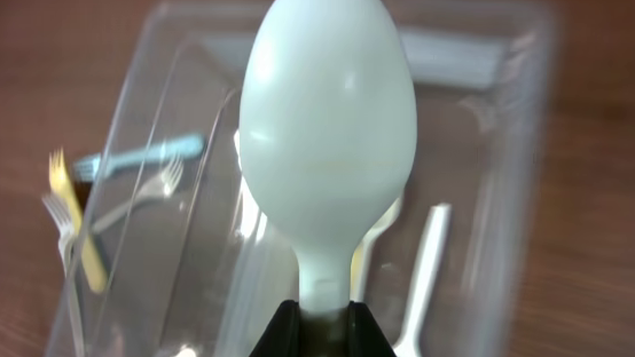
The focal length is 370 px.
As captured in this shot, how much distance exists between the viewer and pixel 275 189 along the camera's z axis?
0.083 metres

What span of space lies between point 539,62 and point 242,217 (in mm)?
267

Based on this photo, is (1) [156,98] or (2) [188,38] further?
(1) [156,98]

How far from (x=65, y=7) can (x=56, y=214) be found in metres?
0.254

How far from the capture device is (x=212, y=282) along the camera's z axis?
324mm

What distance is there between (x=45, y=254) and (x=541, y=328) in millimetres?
459

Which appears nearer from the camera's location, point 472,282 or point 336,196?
point 336,196

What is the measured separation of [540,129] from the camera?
0.267 meters

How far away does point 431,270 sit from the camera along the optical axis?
0.270 m

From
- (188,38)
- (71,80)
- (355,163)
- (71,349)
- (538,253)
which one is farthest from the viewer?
(71,80)

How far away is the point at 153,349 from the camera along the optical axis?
1.082 feet

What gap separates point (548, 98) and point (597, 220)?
9.2cm

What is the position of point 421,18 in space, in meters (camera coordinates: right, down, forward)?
(0.087, -0.134, 0.311)

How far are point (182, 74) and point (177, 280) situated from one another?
7.29 inches

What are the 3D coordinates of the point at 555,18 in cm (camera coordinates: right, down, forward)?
(18.1, -12.2, 27.8)

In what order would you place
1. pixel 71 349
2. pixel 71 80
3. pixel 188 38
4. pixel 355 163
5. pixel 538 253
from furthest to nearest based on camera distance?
1. pixel 71 80
2. pixel 71 349
3. pixel 188 38
4. pixel 538 253
5. pixel 355 163

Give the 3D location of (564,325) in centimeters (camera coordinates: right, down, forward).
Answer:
(16.4, 9.8, 24.0)

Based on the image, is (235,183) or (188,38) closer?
(188,38)

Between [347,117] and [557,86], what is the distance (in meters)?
0.262

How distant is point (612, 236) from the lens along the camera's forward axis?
0.241 metres

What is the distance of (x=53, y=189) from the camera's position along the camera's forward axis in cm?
39.5

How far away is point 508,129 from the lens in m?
0.274

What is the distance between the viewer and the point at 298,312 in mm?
84
